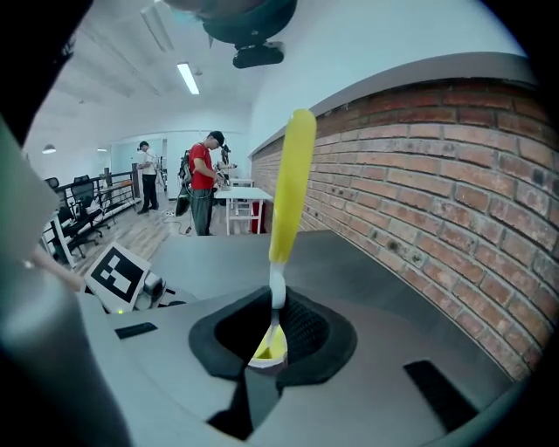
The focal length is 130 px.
[request] Where along the depth axis is the spot at pixel (292,327), counting from the camera?
[reply] 8 cm
[request] Find the yellow brush handle. Give the pixel, then the depth in centimetres.
[reply] (291,182), 7 cm
[request] Is the spot at pixel (238,126) more in the foreground than the spot at pixel (262,183)? (yes/no)
[reply] no
